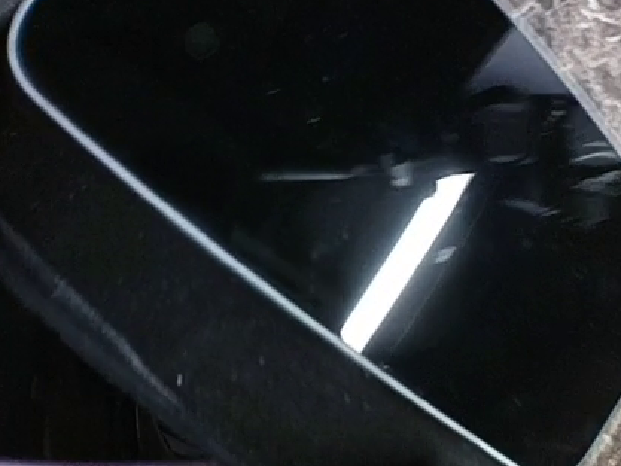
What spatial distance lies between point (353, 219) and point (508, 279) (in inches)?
1.34

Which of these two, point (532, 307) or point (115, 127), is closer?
point (115, 127)

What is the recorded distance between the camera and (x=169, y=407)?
0.075m

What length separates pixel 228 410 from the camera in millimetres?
78

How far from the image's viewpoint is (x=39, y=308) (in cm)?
6.7

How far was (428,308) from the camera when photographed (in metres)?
0.088

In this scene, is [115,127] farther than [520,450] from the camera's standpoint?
No

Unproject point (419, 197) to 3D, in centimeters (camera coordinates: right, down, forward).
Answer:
(1.9, -0.6, 8.7)

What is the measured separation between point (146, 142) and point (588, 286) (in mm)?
91

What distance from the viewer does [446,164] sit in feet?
0.289

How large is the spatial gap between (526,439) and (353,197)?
2.47 inches

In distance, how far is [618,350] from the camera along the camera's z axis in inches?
3.95

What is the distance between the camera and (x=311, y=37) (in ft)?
0.262

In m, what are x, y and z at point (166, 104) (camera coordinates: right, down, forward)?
(-0.022, -0.019, 0.074)

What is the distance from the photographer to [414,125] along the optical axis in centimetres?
8.6

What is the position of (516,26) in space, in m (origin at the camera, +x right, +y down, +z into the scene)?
(0.041, -0.042, 0.092)

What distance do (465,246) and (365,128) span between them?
28 millimetres

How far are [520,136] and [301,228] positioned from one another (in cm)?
4.8

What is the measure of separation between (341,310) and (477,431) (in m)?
0.038

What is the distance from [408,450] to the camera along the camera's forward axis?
0.292ft
